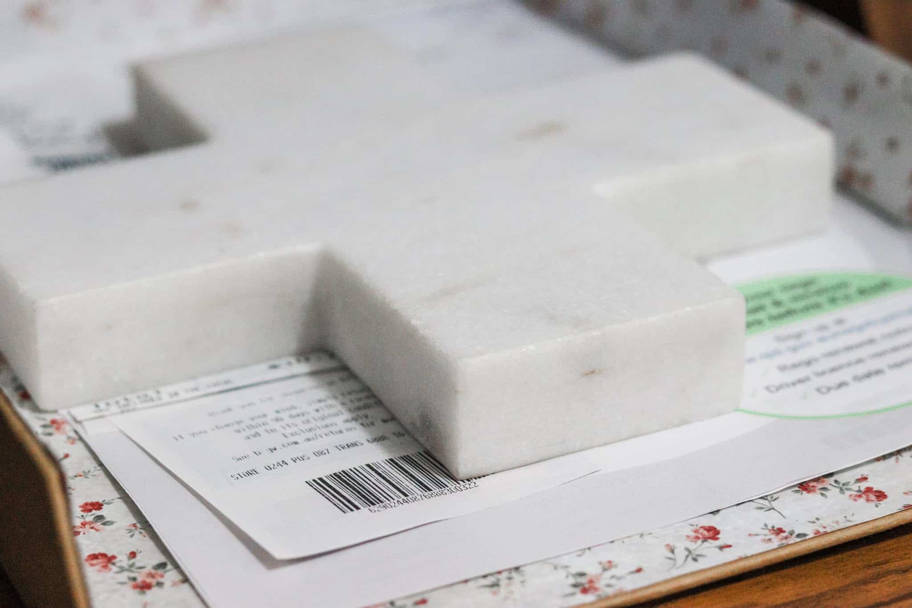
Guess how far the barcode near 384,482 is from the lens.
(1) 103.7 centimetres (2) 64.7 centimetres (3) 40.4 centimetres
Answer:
3
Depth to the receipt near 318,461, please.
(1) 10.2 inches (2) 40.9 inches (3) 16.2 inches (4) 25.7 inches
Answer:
3
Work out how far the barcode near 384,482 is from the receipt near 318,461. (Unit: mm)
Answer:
17 millimetres
